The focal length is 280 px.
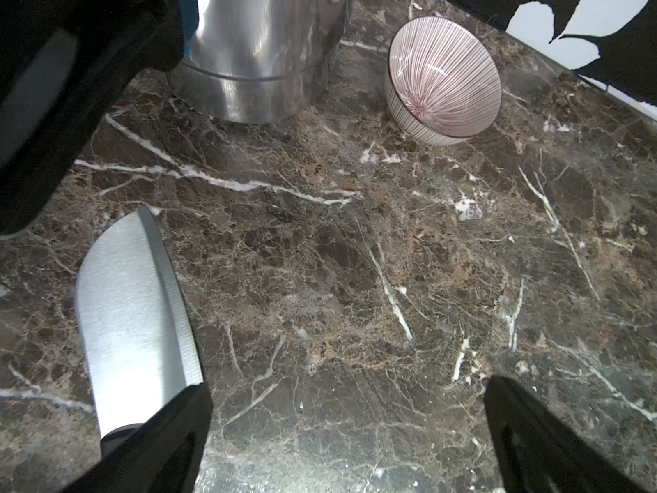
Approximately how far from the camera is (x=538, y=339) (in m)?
0.278

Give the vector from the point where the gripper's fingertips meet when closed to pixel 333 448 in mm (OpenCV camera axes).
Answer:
(0, 103, 129)

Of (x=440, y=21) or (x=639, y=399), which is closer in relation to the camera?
(x=440, y=21)

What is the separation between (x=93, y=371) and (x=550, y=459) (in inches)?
10.20

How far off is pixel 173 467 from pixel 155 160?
0.225 m

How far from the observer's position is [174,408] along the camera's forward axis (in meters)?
0.084

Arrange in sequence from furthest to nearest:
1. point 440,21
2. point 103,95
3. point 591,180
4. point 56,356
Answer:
point 591,180, point 440,21, point 56,356, point 103,95

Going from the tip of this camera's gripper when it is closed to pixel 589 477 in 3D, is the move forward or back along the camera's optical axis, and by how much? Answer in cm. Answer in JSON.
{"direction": "back", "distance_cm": 4.0}

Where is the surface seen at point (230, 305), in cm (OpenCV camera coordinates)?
(-7.9, 4.4, 23.0)

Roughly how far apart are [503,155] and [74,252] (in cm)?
42.1

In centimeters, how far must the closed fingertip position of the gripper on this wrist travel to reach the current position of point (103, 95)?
14.9

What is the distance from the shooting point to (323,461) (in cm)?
22.2

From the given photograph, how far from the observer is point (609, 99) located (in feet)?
1.211

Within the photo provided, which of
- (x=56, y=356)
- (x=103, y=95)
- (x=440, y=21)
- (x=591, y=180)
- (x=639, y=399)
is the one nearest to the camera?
(x=103, y=95)

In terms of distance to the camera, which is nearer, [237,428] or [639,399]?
[237,428]

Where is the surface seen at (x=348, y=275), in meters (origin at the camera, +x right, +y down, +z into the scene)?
(0.019, 0.024, 0.252)

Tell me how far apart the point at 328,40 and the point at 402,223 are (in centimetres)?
16.1

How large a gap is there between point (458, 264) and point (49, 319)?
0.338 meters

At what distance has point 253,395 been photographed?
221 mm

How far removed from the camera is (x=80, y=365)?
205mm

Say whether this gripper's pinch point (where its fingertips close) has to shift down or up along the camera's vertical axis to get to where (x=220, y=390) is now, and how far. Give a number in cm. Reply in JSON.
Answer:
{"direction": "down", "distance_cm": 5.4}

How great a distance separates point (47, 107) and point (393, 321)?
0.247m

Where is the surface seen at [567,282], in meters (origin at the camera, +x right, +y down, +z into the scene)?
(0.271, 0.038, 0.298)

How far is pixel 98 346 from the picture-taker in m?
0.206

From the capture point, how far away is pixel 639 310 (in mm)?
312

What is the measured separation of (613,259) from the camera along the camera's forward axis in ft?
1.042

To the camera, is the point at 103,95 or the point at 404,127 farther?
the point at 404,127
